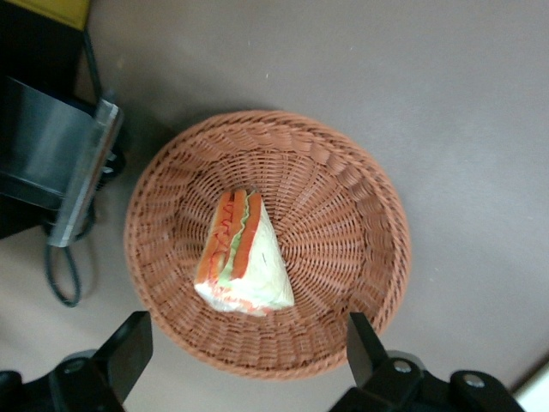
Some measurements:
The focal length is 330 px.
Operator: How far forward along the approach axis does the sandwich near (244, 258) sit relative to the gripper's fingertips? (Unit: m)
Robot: 0.111 m
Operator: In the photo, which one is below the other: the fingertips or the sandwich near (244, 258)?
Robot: the fingertips
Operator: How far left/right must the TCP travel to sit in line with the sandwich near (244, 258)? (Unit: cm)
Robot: 1.3 cm to the left
